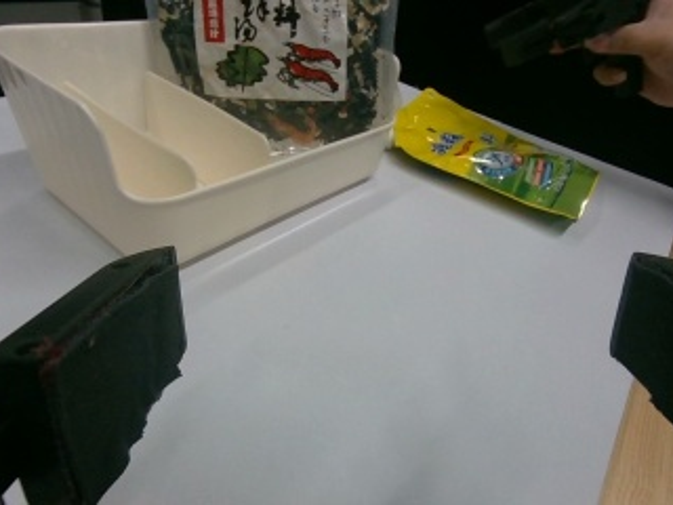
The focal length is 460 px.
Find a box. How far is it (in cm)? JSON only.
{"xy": [165, 173], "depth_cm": 23.7}
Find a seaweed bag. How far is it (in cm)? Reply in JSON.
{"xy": [276, 57], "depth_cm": 30.2}
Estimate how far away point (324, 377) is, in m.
0.21
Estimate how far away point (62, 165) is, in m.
0.24
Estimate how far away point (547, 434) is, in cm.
21.1
